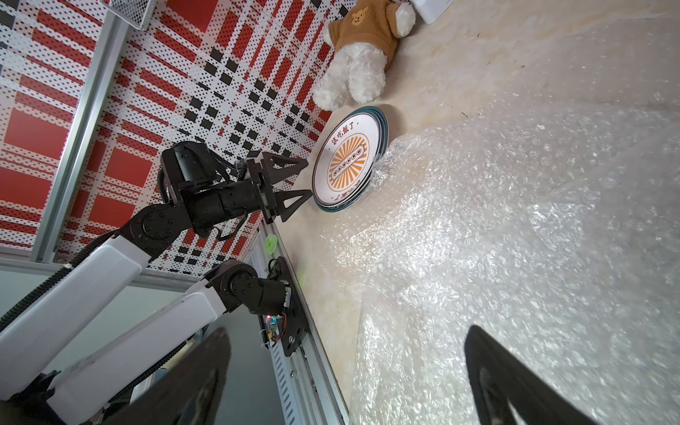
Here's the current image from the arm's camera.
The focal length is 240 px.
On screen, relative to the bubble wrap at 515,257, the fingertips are lower.
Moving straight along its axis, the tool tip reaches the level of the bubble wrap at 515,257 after 11.6 centimetres.
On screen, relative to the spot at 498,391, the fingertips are higher.
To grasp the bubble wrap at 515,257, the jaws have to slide right.
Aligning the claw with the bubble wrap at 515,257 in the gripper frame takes 15.9 centimetres to the right and 4.6 centimetres down.
